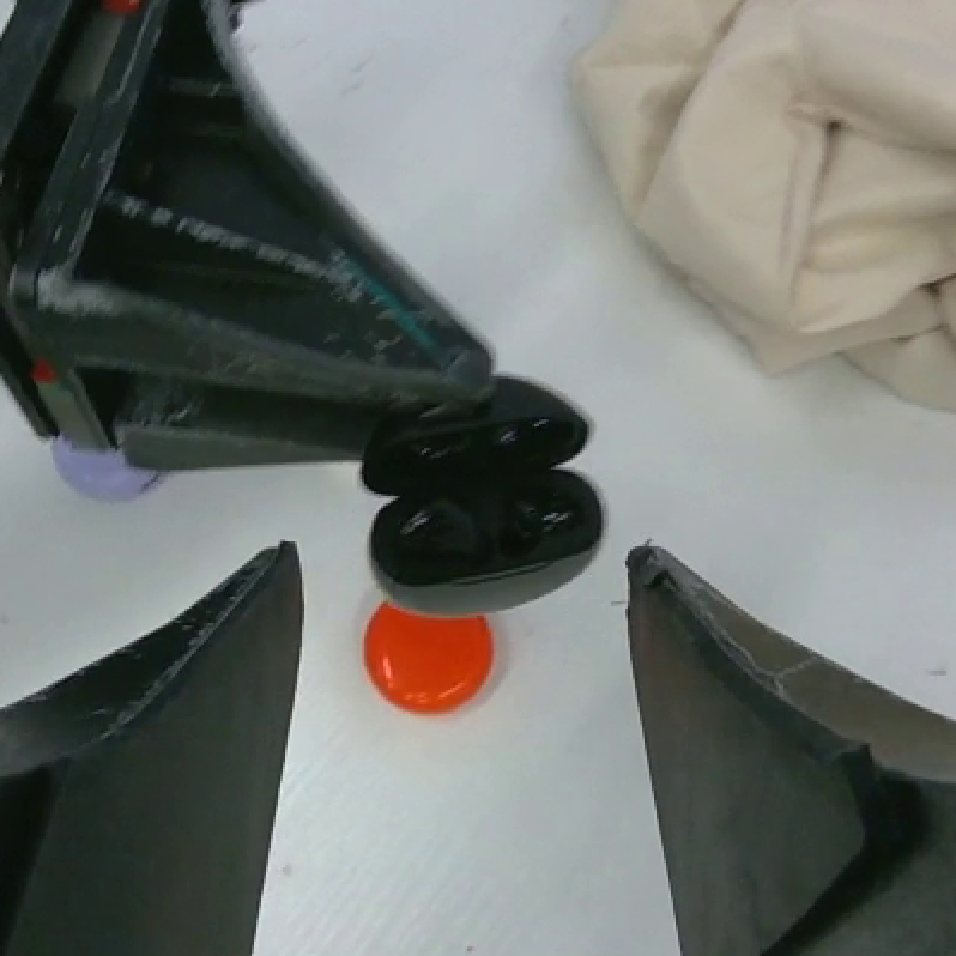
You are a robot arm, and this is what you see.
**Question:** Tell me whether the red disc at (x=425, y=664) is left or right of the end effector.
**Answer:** left

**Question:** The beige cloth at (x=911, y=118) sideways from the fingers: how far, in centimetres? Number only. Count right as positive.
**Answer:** 16.2

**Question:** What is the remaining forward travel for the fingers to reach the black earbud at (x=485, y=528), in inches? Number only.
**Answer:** 0.9

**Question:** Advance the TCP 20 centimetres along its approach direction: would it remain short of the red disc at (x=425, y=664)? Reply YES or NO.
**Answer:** NO.

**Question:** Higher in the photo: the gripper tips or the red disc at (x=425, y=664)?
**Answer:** The gripper tips.

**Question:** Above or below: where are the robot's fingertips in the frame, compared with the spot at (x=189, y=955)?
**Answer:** Above.

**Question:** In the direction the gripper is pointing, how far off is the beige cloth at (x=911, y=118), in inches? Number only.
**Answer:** 9.0

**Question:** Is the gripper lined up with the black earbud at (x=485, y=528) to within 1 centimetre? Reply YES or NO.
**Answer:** NO.

